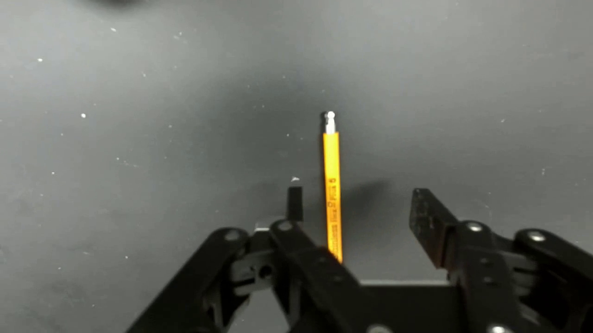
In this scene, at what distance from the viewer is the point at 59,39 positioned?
16.1 cm

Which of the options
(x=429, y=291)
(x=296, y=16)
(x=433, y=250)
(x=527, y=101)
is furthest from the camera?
(x=527, y=101)

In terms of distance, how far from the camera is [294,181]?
0.192 m

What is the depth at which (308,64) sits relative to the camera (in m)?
0.174

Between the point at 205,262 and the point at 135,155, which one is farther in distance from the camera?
the point at 135,155

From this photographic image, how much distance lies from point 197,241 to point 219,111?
0.077 meters

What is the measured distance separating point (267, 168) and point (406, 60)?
9.3 centimetres

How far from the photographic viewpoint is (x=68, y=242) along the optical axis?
191 mm

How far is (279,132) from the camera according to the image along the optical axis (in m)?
0.183

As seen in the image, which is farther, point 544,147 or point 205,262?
point 544,147

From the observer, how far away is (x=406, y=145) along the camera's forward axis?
0.628ft

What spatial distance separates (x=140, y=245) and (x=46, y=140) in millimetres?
73

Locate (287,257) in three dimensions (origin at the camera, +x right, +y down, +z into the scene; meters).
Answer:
(-0.003, 0.027, 0.103)

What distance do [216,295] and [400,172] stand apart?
134 mm

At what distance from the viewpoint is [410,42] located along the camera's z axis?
0.175 meters

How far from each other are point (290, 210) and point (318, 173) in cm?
5.5

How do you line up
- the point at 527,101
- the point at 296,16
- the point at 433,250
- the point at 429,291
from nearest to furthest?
the point at 429,291
the point at 433,250
the point at 296,16
the point at 527,101

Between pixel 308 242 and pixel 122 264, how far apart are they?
140mm

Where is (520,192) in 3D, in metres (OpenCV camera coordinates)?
(0.135, 0.014, 0.207)

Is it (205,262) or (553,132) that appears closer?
(205,262)

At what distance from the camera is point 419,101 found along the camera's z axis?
185 mm

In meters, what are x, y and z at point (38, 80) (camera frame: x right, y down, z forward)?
(-0.126, -0.043, 0.165)

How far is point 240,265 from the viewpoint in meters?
0.112
